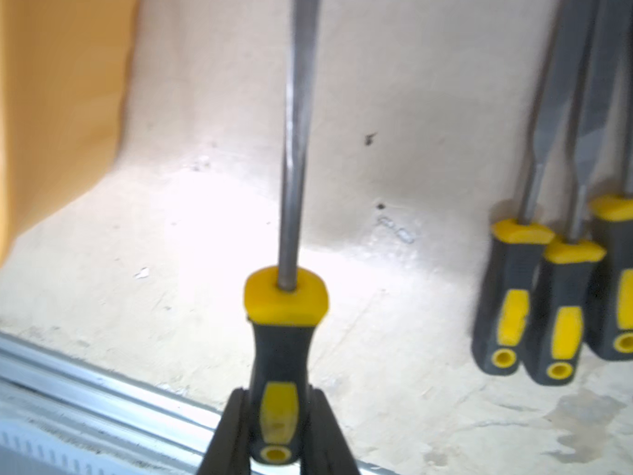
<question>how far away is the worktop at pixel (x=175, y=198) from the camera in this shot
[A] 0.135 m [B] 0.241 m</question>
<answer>A</answer>
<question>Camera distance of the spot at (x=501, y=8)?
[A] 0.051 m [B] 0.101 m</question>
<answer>B</answer>
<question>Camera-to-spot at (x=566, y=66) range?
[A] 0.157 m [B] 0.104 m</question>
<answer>B</answer>
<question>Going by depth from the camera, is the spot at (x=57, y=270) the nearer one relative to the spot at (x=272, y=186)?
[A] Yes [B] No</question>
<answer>B</answer>
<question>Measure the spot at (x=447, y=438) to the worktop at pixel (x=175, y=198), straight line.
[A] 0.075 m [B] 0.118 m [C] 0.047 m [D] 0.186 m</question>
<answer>D</answer>
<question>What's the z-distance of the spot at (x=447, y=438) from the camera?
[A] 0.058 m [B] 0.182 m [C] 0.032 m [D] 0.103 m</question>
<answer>B</answer>
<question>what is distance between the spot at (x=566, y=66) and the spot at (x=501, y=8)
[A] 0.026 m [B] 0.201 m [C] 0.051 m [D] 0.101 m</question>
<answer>A</answer>
